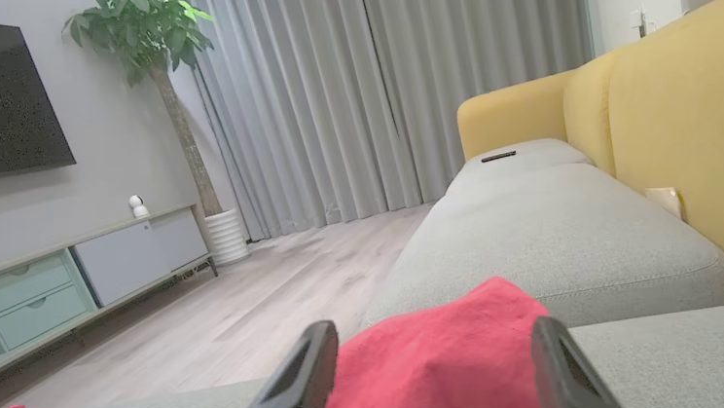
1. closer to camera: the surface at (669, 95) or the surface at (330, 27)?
The surface at (669, 95)
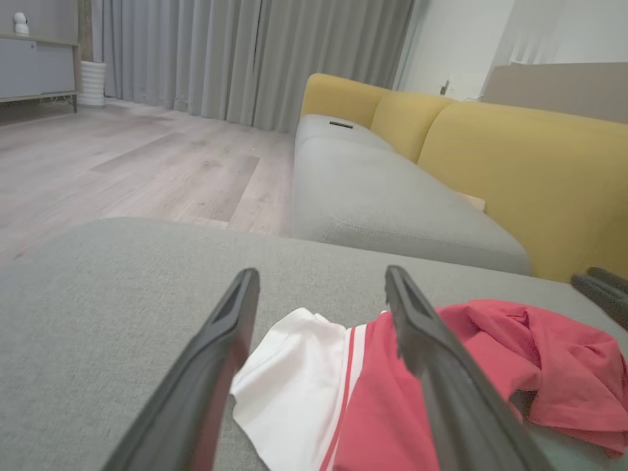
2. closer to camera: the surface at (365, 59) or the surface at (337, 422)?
The surface at (337, 422)
